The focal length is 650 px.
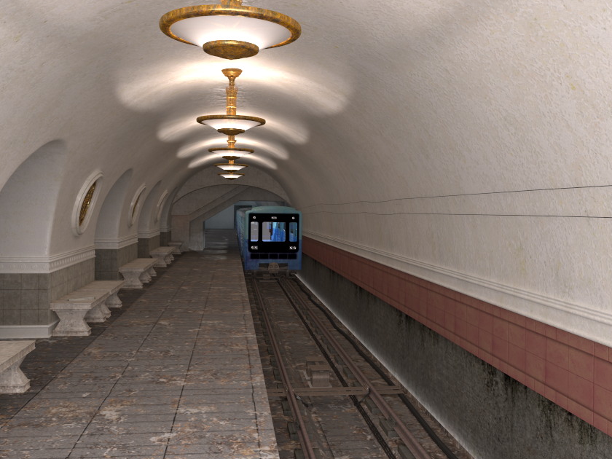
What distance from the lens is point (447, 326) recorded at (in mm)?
8564

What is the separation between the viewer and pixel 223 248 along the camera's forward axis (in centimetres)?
3235

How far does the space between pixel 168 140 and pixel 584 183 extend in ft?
37.9

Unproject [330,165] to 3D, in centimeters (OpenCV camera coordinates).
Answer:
(55, -145, 1453)

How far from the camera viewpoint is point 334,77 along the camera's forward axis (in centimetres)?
839

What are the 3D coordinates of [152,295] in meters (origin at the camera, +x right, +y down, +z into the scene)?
(-3.47, 1.49, 14.74)

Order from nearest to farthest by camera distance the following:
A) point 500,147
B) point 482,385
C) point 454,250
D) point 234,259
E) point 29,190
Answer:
1. point 500,147
2. point 482,385
3. point 454,250
4. point 29,190
5. point 234,259

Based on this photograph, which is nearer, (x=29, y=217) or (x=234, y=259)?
(x=29, y=217)

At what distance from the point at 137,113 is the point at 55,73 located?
3963mm

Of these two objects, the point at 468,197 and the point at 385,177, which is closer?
the point at 468,197

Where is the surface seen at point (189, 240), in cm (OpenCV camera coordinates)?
(-541, 52, 3001)

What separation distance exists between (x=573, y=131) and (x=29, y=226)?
7975mm

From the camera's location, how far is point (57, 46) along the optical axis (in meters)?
5.95

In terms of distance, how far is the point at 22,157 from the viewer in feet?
24.5

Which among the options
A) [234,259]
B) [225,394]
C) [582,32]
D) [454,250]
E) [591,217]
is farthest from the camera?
[234,259]

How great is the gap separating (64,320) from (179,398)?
4.08 m

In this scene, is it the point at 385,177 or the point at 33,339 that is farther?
the point at 385,177

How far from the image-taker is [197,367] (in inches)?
319

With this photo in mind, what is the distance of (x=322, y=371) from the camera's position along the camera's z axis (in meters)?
11.3

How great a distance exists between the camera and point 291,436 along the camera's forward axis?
27.8ft

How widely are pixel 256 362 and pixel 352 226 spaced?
706 cm

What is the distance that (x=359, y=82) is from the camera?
26.2 feet

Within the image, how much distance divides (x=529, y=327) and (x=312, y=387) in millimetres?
5852
